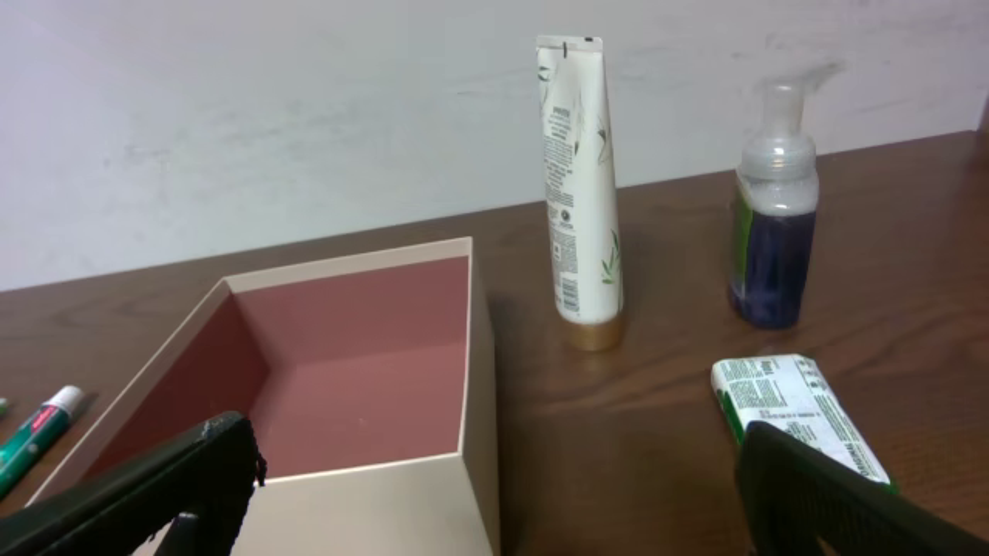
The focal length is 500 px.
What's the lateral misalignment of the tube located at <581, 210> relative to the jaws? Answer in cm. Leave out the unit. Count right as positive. 5.5
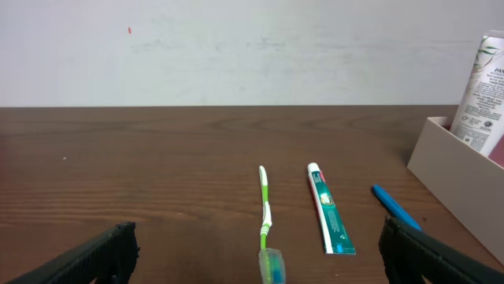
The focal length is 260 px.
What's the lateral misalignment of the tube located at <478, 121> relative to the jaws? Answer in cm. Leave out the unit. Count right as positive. 28.4
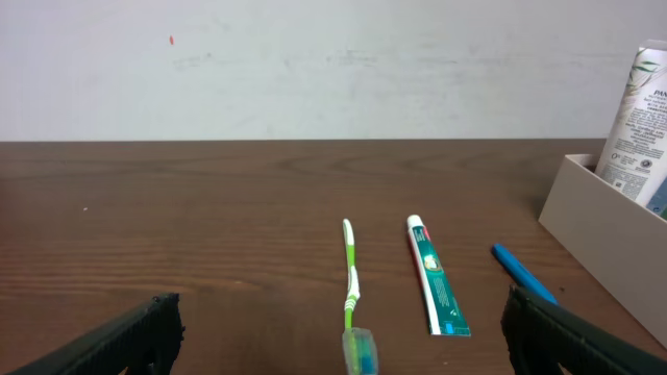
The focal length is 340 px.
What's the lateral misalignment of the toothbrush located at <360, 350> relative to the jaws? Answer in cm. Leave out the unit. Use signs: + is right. 1.9
